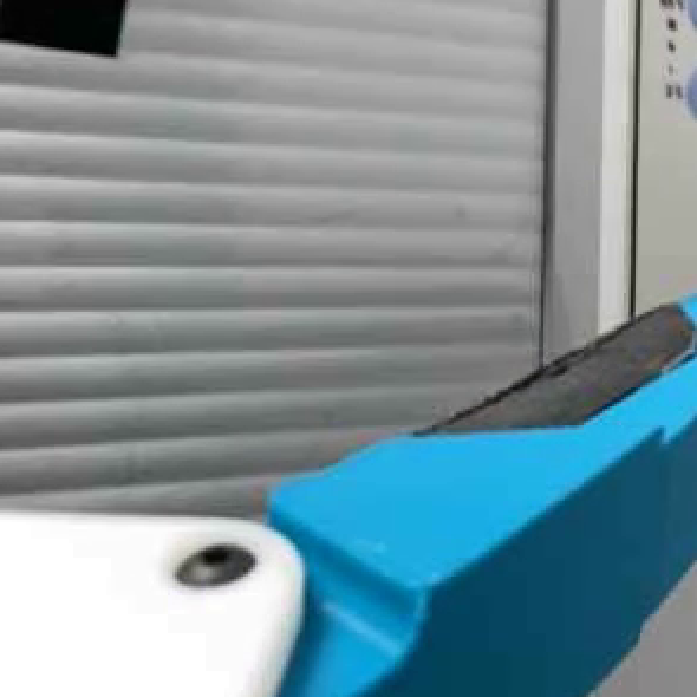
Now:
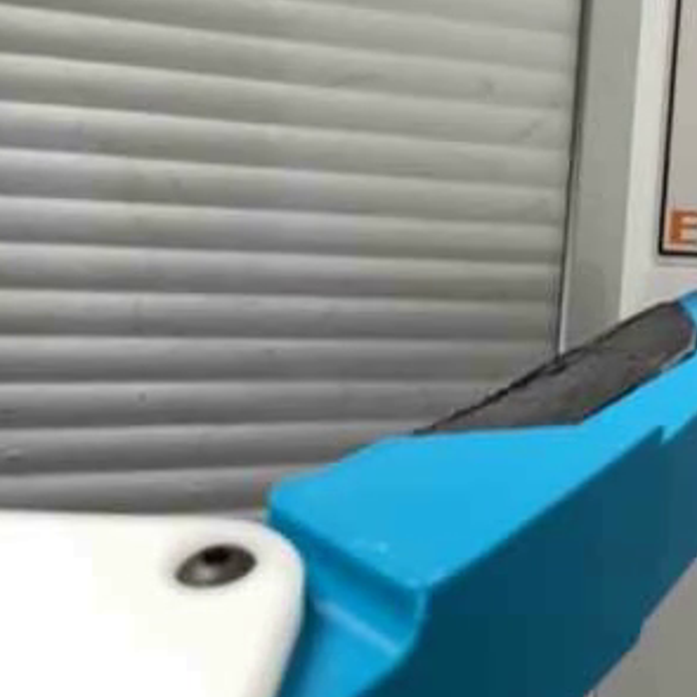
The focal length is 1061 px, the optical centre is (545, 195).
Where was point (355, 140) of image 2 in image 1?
[336, 275]
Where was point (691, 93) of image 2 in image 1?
[651, 205]
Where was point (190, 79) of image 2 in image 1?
[176, 229]
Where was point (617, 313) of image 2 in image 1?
hidden
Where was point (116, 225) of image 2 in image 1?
[109, 376]
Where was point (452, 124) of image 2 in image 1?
[428, 252]
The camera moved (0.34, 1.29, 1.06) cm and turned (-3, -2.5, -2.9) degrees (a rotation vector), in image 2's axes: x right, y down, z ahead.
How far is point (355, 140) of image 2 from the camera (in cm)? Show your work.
Same point in image 1: (336, 275)
Lens distortion: small
Without the rotation = (336, 275) rotated by (3, 2.5, 2.9) degrees = (382, 210)
Parallax in y = 210 - 140 = 70 px
Pixels from centre = 210 - 195 = 15 px
Depth = (focal length * move down - pixels from centre * move ahead) / parallax = (1061 * 1.29 - 15 * 1.06) / 70 = (1368.69 - 15.9) / 70 = 1352.79 / 70 = 19.3 cm
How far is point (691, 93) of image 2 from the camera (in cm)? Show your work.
Same point in image 1: (651, 205)
Lens distortion: small
Without the rotation = (651, 205) rotated by (3, 2.5, 2.9) degrees = (699, 156)
Parallax in y = 156 - 93 = 63 px
Pixels from centre = 156 - 195 = -39 px
Depth = (focal length * move down - pixels from centre * move ahead) / parallax = (1061 * 1.29 - (-39) * 1.06) / 63 = (1368.69 - (-41.34)) / 63 = 1410.03 / 63 = 22.4 cm
